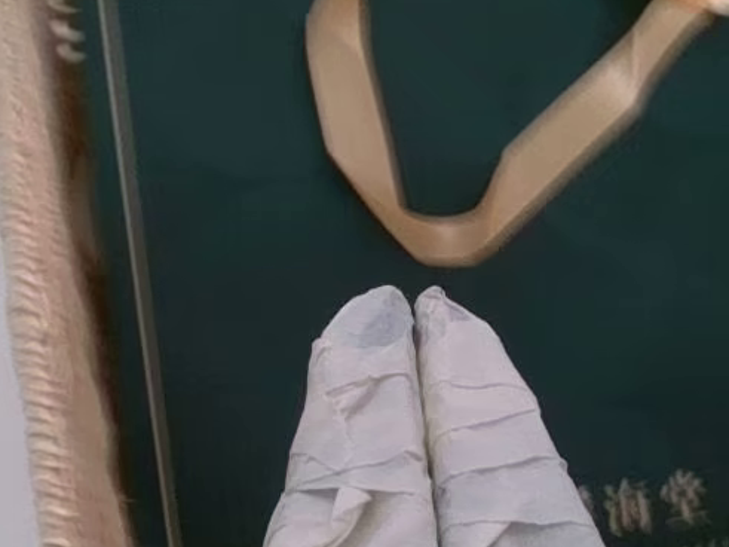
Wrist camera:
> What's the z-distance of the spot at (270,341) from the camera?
33.0 centimeters
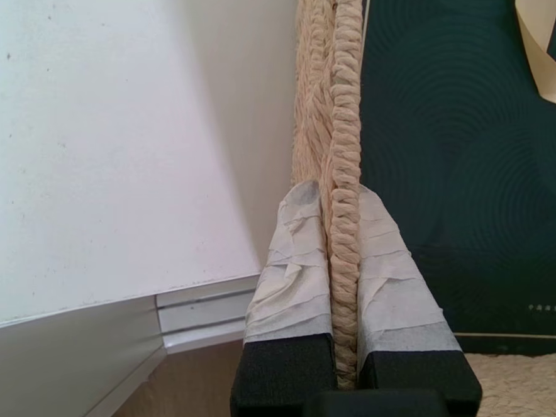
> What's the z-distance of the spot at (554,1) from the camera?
19.7 centimeters
